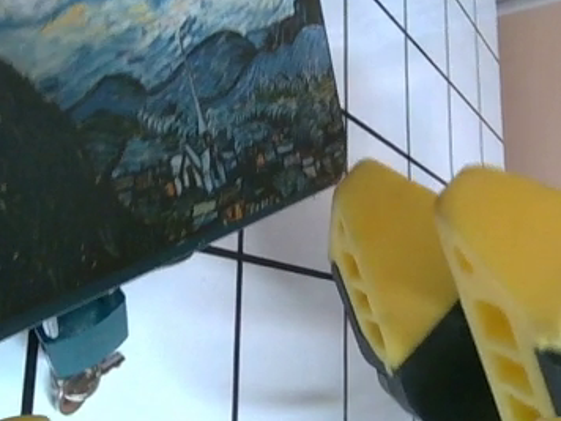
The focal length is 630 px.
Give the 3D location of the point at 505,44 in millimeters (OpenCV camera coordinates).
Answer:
(287, -212, 796)

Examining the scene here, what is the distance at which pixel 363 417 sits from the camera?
1.162ft

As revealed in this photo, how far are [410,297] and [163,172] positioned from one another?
0.09 m

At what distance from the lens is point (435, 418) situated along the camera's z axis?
189 millimetres

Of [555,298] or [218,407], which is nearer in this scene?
[555,298]

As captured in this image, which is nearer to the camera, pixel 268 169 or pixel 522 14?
pixel 268 169

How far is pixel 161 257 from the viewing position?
126mm

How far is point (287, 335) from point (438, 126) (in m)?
0.29

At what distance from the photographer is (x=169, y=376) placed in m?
0.23

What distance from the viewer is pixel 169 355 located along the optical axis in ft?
0.75

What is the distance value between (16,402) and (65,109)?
105 mm

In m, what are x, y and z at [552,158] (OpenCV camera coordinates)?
(0.324, -0.062, 0.739)

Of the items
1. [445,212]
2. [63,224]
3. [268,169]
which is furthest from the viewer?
[268,169]

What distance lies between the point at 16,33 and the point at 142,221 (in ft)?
0.13

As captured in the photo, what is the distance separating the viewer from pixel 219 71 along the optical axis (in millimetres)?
149

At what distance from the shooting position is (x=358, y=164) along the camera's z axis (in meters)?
0.18

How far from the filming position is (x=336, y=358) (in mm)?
334
